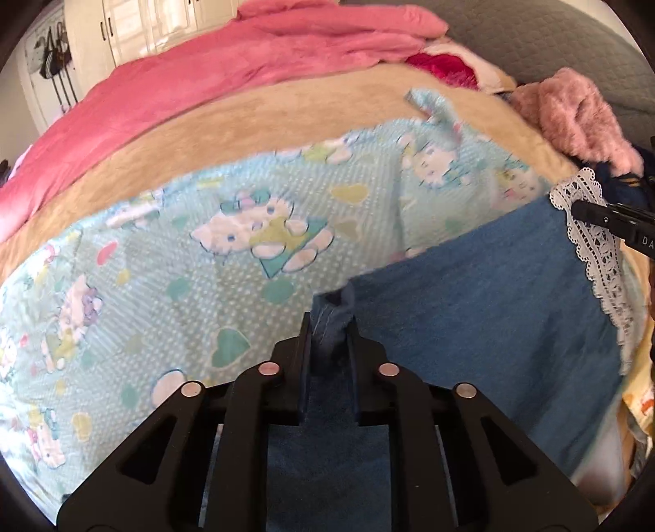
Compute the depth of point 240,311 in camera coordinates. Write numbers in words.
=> seventeen centimetres
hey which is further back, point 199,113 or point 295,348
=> point 199,113
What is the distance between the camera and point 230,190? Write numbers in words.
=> twenty-four centimetres
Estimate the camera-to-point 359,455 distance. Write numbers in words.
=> ten centimetres
